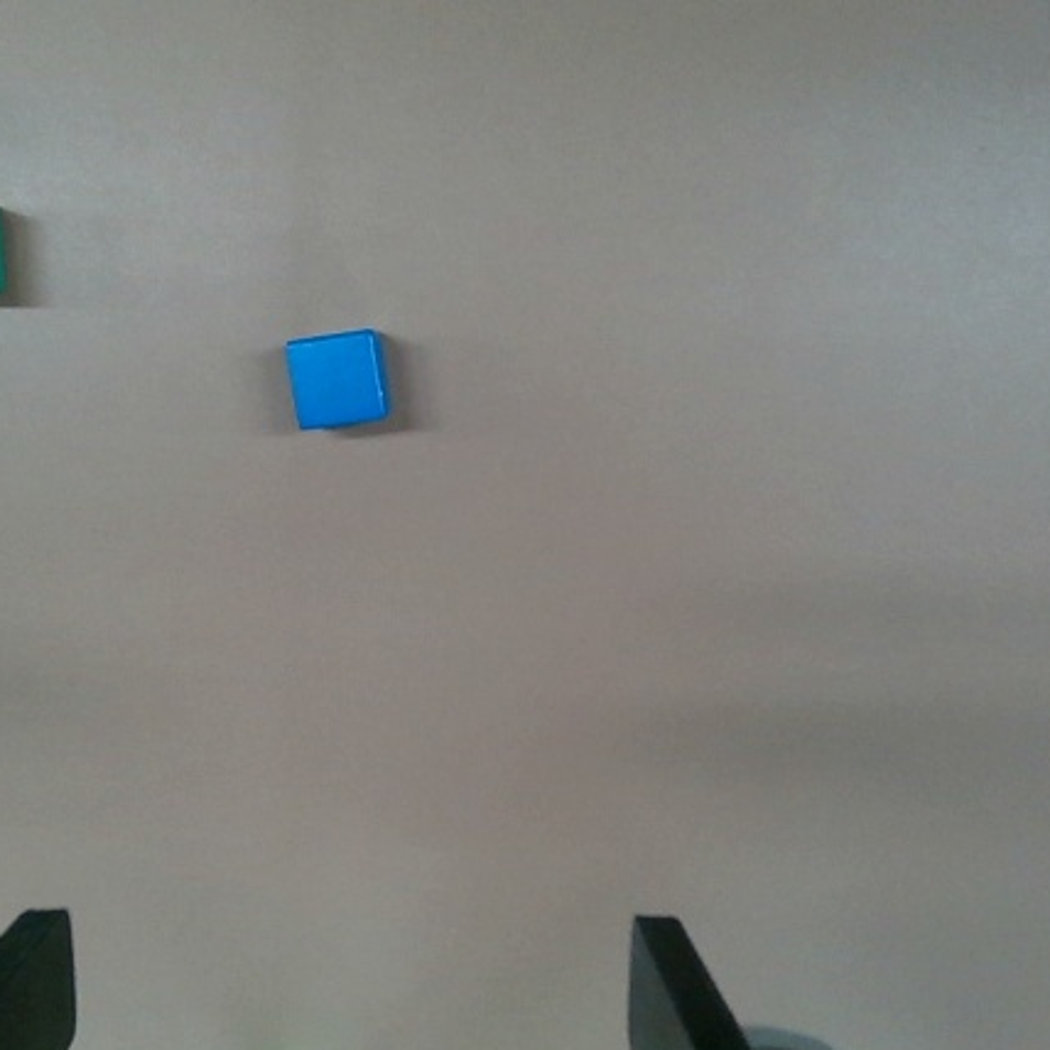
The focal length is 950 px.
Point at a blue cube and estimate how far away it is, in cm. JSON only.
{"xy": [334, 369], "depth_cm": 52.8}
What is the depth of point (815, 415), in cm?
56.6
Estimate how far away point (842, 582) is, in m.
0.591
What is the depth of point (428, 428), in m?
0.578
